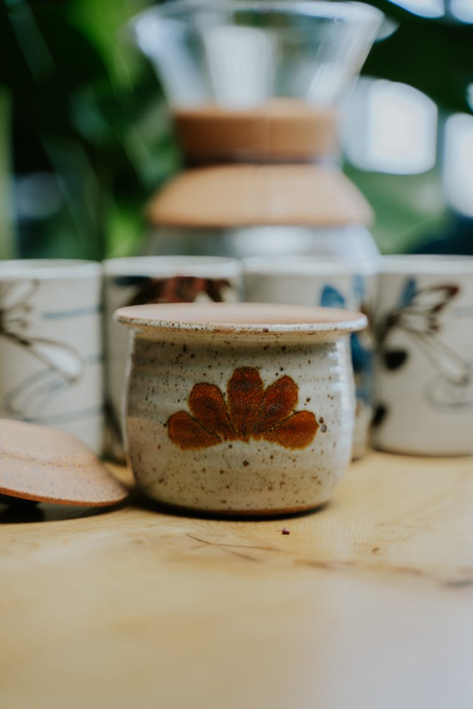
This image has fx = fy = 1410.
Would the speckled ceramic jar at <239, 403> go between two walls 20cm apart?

Yes

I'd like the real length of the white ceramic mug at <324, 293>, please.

9.8cm or so.

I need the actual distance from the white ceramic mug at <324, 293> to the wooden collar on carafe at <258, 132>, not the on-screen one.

They're about 11.6cm apart.

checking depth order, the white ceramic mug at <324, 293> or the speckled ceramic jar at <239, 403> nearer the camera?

The nearer one is the speckled ceramic jar.

